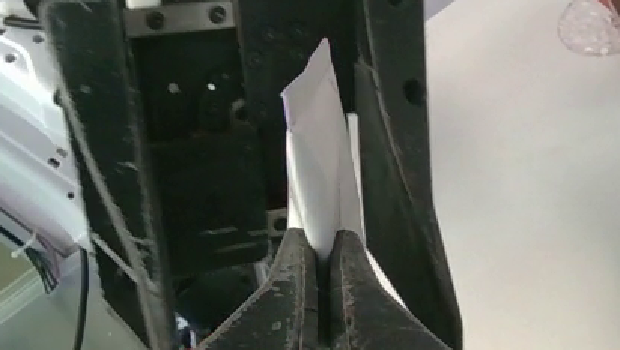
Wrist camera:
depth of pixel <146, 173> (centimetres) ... 18.4
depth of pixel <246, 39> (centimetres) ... 21.0
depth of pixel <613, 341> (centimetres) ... 37.7
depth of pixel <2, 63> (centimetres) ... 35.1
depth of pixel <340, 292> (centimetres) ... 10.5
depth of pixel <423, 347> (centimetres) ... 8.3
